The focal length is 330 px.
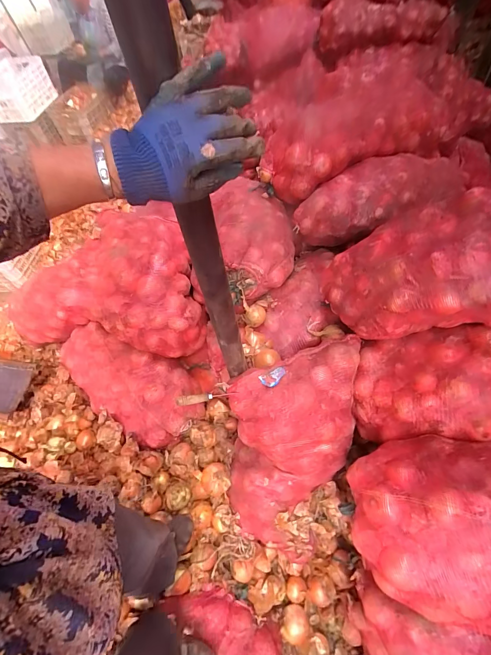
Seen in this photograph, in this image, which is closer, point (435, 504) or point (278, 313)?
point (435, 504)

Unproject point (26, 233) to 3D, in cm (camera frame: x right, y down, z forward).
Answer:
(-24.5, -10.5, 36.5)

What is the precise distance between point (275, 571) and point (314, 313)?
2.857 feet

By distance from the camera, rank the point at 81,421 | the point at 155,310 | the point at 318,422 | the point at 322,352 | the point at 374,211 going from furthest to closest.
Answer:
the point at 81,421
the point at 374,211
the point at 155,310
the point at 322,352
the point at 318,422

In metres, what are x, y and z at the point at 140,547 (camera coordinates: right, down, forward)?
(-0.210, 0.439, 0.650)

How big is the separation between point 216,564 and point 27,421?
95.6 cm

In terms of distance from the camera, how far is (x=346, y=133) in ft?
4.231

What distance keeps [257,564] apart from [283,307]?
33.22 inches

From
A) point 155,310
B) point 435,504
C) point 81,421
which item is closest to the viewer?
point 435,504

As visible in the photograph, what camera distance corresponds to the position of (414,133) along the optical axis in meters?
1.445

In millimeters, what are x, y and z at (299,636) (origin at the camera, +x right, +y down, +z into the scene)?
(161, 915, 965)

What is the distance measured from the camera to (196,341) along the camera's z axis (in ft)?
4.017

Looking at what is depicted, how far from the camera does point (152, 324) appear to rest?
110.2 cm

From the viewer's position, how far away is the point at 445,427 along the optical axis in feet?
2.773

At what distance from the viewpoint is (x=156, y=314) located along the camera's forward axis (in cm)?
109.5

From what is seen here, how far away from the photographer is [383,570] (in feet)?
2.401

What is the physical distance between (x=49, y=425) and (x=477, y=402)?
59.35 inches

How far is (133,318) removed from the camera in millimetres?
1093

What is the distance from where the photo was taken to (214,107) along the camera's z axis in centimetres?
35.4

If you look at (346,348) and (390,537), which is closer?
(390,537)

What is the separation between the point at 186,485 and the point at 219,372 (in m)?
0.403

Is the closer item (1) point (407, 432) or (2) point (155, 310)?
(1) point (407, 432)

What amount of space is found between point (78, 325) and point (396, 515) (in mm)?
1302
